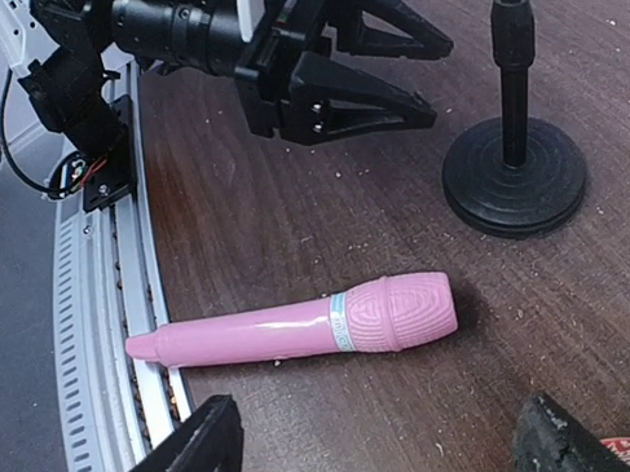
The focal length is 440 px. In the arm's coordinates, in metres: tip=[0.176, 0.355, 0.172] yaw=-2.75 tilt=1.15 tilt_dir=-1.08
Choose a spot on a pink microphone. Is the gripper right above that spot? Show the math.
Pink microphone: pixel (299, 325)
Where the gripper would land: (436, 468)
Offset right in the picture ~ -0.071 m
Offset up in the picture ~ 0.082 m
Picture right, in the arm's axes = (cos(yaw), sin(yaw)) = (cos(-2.75), sin(-2.75)) = (-0.924, -0.382)
Picture up, in the arm's axes = (-sin(yaw), cos(yaw)) = (0.382, -0.924)
Move = offset right * picture right + offset up * picture up = -0.071 * (-0.924, -0.382) + 0.082 * (0.382, -0.924) = (0.097, -0.049) m
Target = tip + move = (0.176, 0.355) + (0.097, -0.049) = (0.273, 0.306) m
Length of the move = sqrt(0.097**2 + (-0.049)**2) = 0.109 m
Lined up (within 0.02 m)? 0.109 >= 0.02, so no
